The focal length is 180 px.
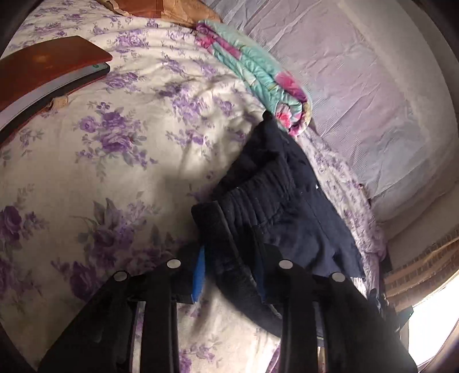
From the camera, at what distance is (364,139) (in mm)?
627

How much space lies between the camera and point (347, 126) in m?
0.650

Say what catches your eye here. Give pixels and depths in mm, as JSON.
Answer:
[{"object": "flowered bedspread", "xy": [114, 160], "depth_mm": 83}]

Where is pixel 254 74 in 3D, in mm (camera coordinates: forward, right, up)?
(372, 67, 287)

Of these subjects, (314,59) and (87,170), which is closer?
(87,170)

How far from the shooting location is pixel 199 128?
0.159m

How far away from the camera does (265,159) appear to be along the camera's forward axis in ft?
0.677

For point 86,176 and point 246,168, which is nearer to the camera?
point 86,176

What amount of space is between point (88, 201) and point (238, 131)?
0.192 meters

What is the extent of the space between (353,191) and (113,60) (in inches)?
35.85

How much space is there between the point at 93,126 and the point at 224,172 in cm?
11.1

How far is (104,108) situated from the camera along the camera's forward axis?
0.305ft

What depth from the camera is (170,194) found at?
4.02 inches

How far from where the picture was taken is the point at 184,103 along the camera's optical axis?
0.162 m

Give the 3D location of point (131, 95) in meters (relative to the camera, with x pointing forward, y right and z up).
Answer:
(0.118, -0.081, 0.078)

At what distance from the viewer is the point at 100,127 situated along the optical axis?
85mm

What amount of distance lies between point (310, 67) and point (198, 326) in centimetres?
87.5

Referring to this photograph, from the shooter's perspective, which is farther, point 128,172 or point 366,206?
point 366,206
